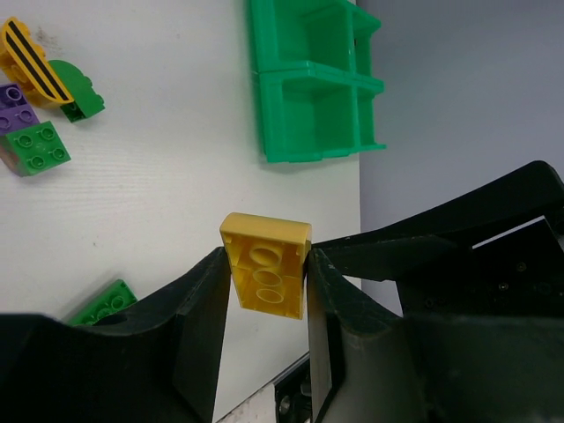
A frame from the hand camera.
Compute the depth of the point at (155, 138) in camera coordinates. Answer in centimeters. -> 36.2 centimeters
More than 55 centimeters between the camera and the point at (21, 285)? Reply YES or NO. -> NO
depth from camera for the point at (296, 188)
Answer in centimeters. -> 57.5 centimeters
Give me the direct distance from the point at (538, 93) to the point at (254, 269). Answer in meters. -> 0.716 meters
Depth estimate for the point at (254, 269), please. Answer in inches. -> 5.5 inches
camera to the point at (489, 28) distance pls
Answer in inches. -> 25.4 inches
